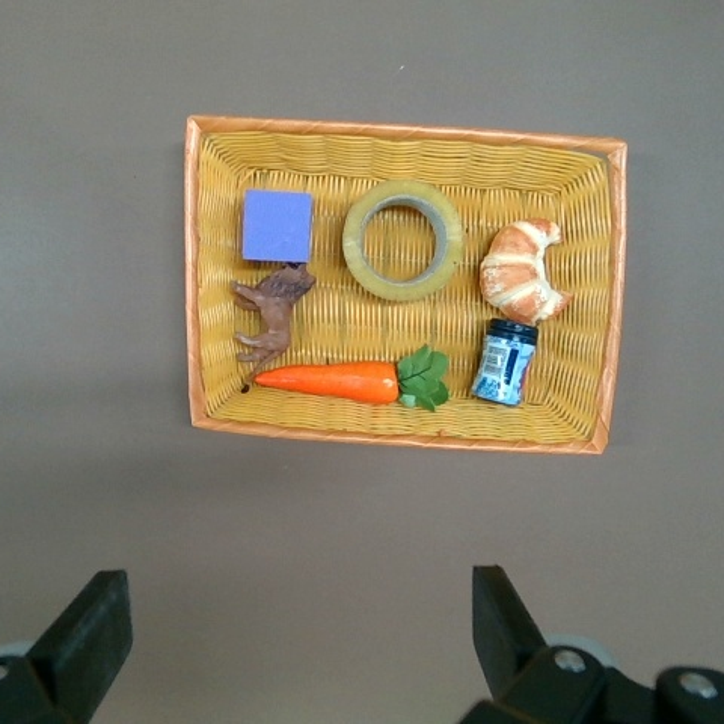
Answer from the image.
Can you tell me whether the croissant is more than 800 millimeters from the gripper's fingertips in a straight line? no
Would the tape be to the right of the fingers in this picture? yes
Is advancing the gripper 200 millimeters enough to take its fingertips past the tape? no
Which vertical direction in image space increases the gripper's clearance from the tape? down
